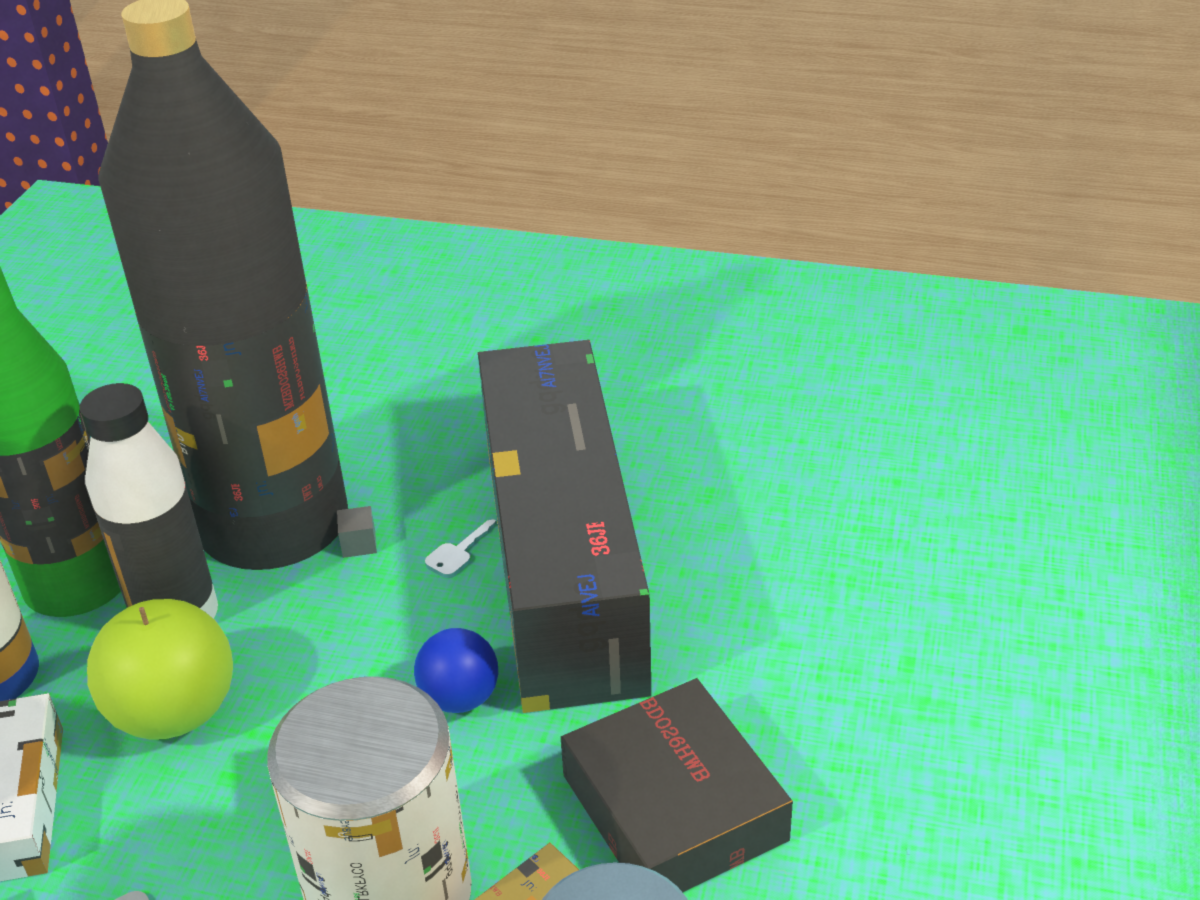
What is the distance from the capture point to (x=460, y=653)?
0.748 meters

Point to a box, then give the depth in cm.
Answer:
(564,530), 76.3 cm

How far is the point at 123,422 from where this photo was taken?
2.406 feet

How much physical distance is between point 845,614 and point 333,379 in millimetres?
377

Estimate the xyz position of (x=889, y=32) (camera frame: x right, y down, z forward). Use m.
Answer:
(0.541, -0.781, 2.851)

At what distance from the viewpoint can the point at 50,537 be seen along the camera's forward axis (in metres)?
0.798

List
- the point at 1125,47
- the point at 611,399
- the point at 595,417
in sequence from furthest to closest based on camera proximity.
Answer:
the point at 1125,47 → the point at 611,399 → the point at 595,417

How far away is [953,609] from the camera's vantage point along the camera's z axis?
32.08 inches

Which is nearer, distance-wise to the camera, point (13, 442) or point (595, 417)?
point (13, 442)

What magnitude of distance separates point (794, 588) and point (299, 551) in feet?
0.908

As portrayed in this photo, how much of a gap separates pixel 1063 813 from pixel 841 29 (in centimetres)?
237.4

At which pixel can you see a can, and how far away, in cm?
[370, 794], 59.7 cm

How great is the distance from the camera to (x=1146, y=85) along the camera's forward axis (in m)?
2.652

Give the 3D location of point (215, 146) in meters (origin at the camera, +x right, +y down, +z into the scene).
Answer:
(-0.179, -0.141, 0.710)

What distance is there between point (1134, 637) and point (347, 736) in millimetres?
420

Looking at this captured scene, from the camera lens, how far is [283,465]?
0.817 meters

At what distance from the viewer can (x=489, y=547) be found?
2.837 ft

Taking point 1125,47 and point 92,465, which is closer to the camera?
point 92,465

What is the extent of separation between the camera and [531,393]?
85.1 cm
